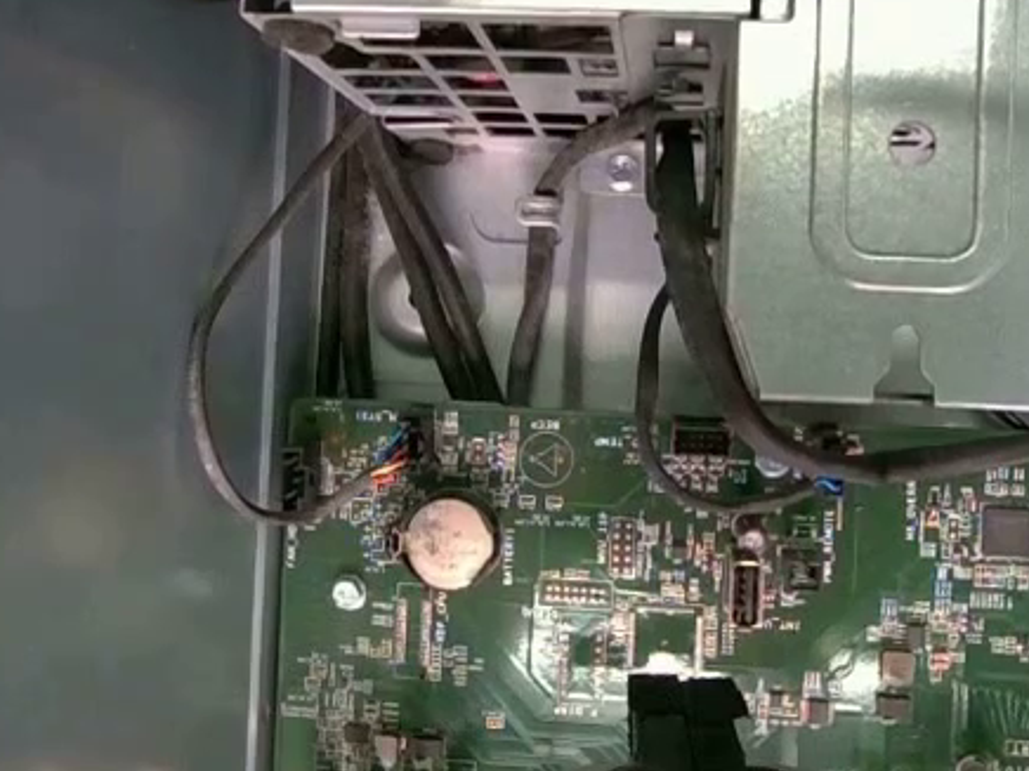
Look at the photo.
**I'd like to know the width of the coin battery. Use meters.**
0.020 m.

